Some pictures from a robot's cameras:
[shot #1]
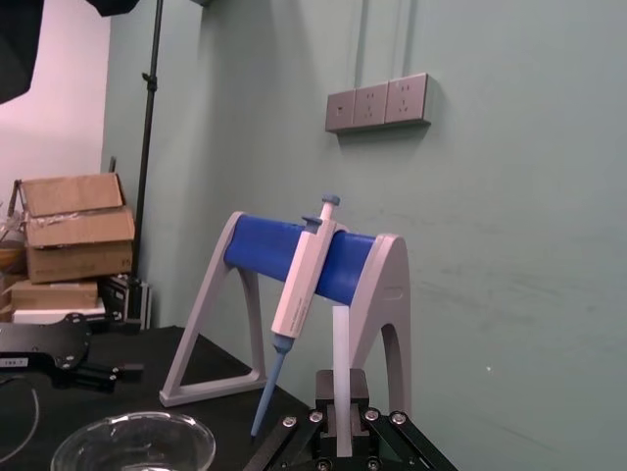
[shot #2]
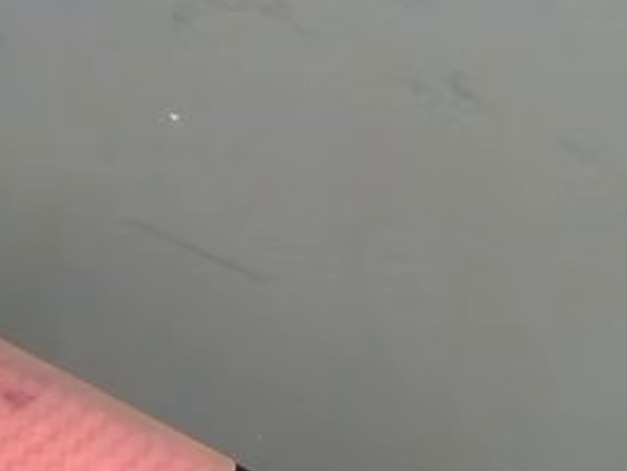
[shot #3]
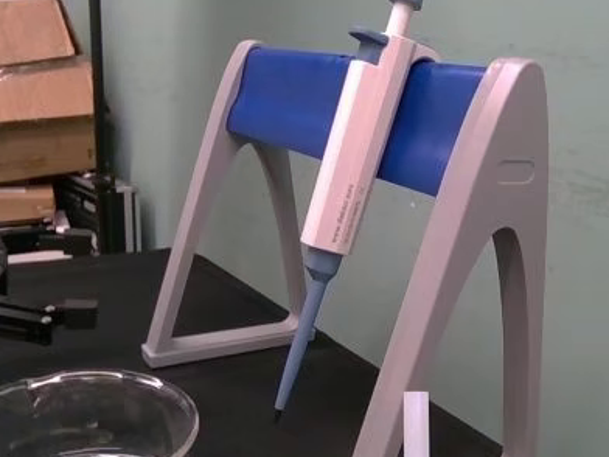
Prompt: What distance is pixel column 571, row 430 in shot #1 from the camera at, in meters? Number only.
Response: 0.57

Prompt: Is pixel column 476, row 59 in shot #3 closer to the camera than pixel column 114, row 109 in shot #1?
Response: Yep.

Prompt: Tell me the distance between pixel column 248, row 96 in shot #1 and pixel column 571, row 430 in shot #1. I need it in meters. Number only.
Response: 1.17

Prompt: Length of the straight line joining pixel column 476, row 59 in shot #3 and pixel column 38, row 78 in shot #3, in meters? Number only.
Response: 1.38

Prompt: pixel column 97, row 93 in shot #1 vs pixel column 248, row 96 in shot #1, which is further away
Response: pixel column 97, row 93 in shot #1

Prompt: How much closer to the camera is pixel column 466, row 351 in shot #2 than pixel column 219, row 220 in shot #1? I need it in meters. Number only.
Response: 0.68

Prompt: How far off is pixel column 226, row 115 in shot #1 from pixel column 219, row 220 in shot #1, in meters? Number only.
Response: 0.36

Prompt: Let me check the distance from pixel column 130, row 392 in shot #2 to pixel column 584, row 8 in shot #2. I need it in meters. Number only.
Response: 0.44

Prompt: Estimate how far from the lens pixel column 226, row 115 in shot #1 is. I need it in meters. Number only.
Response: 1.33

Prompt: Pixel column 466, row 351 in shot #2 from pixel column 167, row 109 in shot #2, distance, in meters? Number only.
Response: 0.28

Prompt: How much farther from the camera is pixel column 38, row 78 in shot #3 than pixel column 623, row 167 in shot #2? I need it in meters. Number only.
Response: 1.18

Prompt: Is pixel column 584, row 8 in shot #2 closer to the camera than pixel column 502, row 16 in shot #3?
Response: Yep.

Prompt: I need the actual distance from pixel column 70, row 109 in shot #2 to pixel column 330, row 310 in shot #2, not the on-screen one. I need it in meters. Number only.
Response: 0.25

